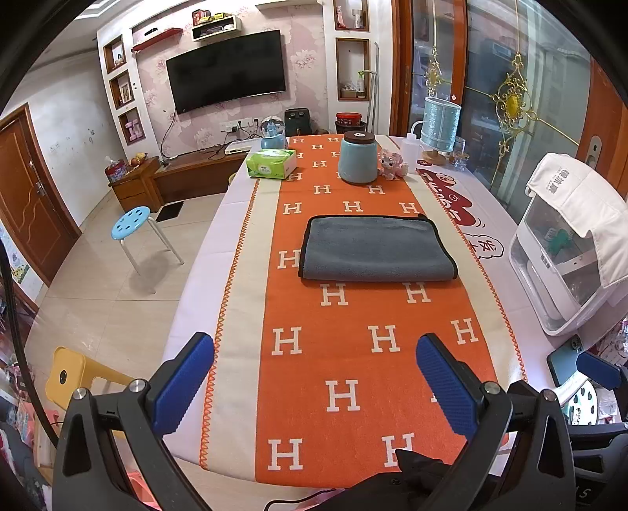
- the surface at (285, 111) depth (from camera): 182.3 centimeters.
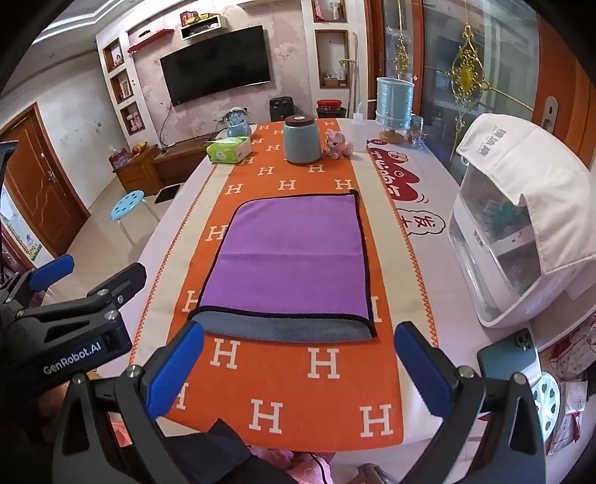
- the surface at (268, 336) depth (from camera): 32.6 centimeters.
